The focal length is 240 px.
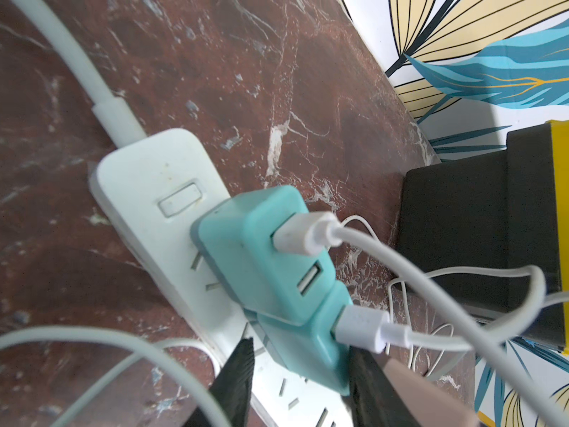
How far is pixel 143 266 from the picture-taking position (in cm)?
11.3

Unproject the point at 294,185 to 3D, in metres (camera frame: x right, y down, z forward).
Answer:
(0.008, -0.019, 0.176)

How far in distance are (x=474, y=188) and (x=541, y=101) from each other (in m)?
0.215

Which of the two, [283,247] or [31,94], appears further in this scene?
[31,94]

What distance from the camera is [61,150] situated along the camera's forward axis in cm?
9.7

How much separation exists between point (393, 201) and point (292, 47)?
0.622 feet

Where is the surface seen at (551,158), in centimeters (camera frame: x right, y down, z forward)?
(21.9, -4.3, 18.3)

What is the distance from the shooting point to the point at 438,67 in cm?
29.6

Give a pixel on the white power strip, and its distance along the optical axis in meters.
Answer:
[149, 184], 0.093 meters

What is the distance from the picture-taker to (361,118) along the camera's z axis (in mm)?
240

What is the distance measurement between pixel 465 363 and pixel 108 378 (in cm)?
60.6

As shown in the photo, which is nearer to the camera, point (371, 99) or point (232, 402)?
point (232, 402)

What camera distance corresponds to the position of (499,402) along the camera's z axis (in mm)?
509

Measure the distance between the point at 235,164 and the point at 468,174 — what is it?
23.6cm

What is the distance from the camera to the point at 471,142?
40.0cm

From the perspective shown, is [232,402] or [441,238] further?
[441,238]

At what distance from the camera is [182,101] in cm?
12.6

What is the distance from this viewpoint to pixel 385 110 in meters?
0.274
